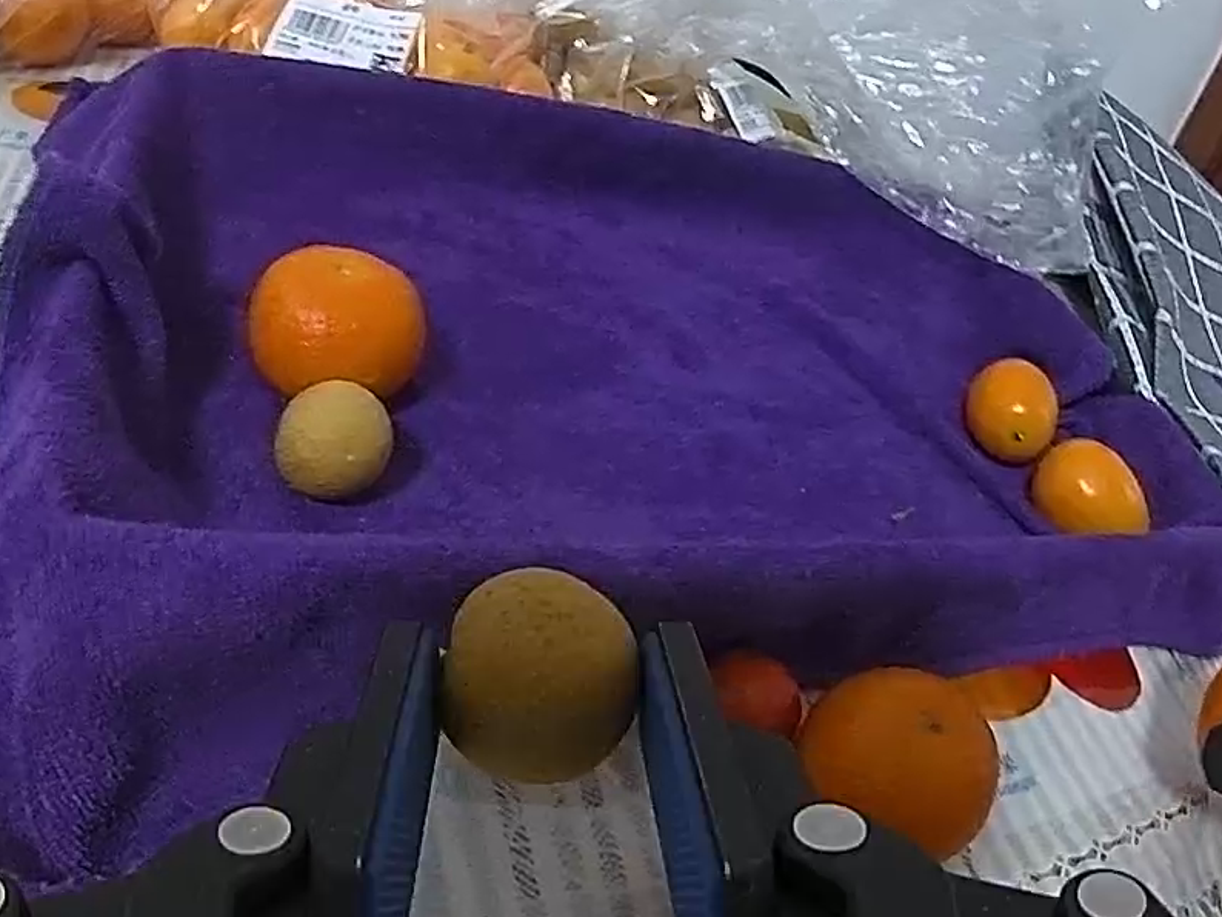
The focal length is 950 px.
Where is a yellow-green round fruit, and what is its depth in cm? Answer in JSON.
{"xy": [537, 677], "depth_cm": 11.1}
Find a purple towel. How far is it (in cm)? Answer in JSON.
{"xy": [691, 379], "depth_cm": 26.8}
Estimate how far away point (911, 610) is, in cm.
18.5
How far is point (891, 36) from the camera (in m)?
0.384
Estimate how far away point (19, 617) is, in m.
0.126
